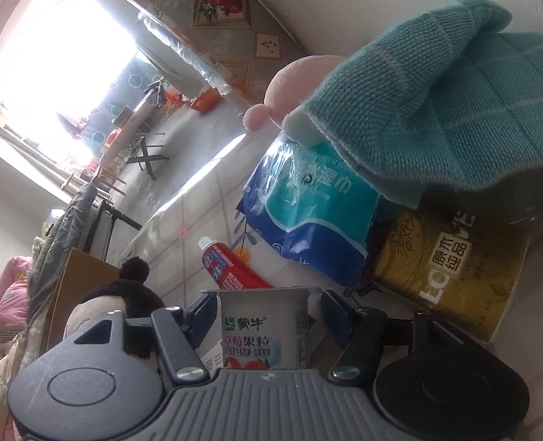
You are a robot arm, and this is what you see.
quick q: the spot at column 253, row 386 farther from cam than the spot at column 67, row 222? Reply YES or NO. NO
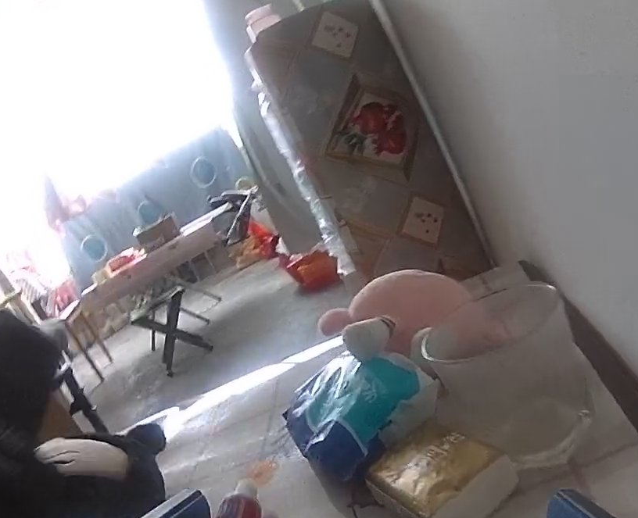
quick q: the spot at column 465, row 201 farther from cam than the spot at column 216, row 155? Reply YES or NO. NO
